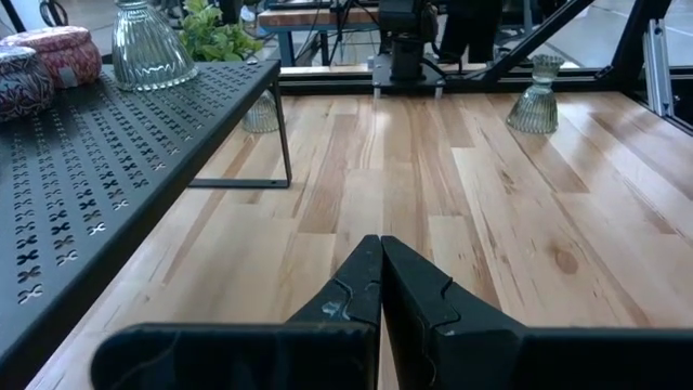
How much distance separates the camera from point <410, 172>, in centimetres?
The camera is 42.2 cm from point <410, 172>.
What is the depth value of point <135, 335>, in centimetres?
The camera is 3.5 cm from point <135, 335>.
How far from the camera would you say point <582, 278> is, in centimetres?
I'd estimate 28.0 cm.
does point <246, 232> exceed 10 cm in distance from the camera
yes
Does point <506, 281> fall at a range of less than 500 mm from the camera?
yes
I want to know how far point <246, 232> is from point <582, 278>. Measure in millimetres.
298 mm or so.
